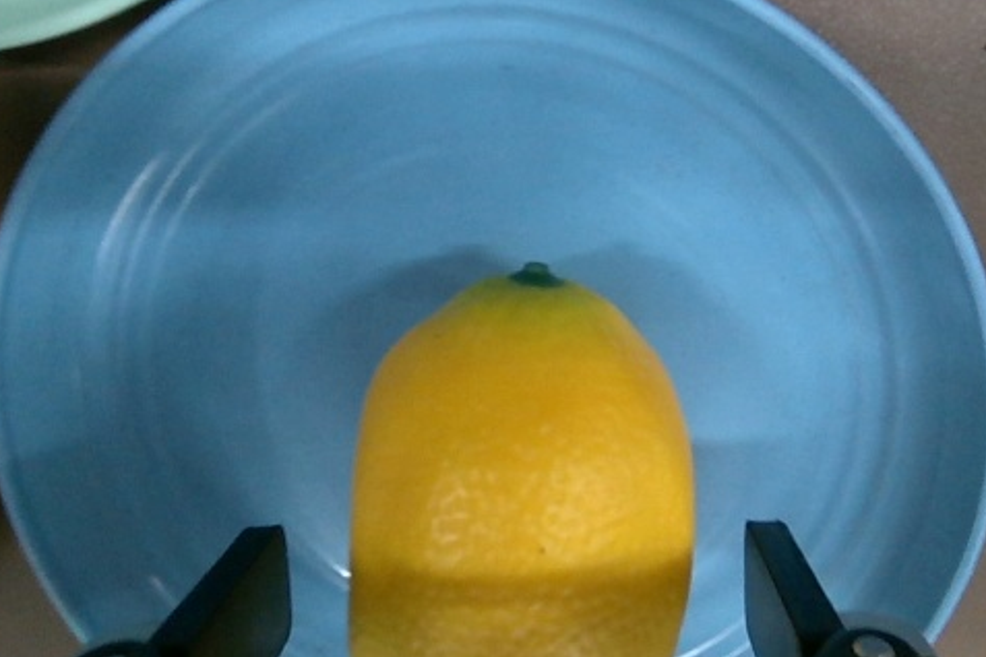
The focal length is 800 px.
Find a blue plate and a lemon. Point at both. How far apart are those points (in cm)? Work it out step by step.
Blue plate: pixel (524, 79), depth ≈ 14.7 cm
Lemon: pixel (524, 474), depth ≈ 11.8 cm
Offset in the image plane ≈ 6.4 cm
Depth offset = 14.7 − 11.8 = 2.9 cm
Distance = √(offset in the image plane² + depth offset²) = √(6.4² + 2.9²) = 7.0 cm
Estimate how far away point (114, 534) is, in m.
0.17
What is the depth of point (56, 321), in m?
0.15
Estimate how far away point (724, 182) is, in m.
0.15
